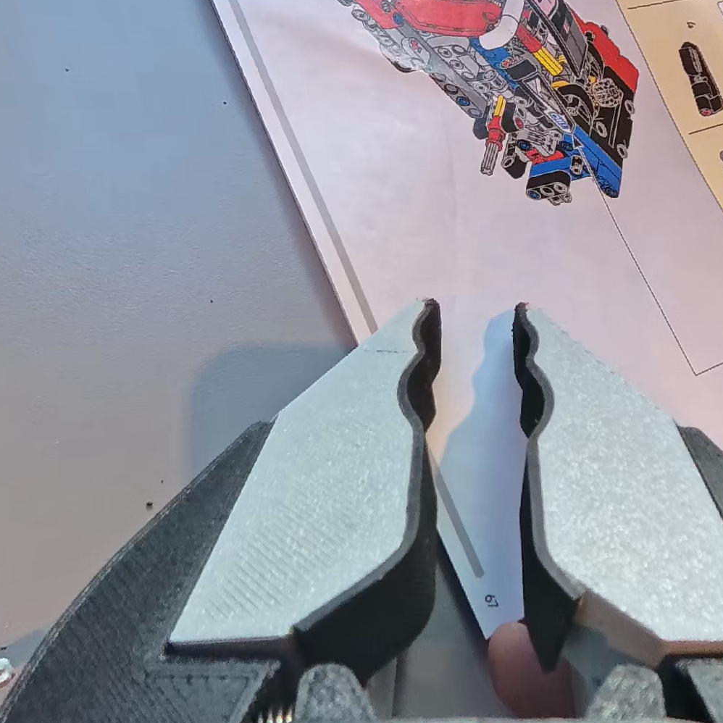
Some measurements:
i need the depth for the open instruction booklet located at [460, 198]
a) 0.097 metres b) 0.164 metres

b

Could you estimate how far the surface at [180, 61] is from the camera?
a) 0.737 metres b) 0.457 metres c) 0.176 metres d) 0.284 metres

c

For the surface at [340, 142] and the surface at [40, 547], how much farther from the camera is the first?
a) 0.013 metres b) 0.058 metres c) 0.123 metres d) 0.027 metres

d

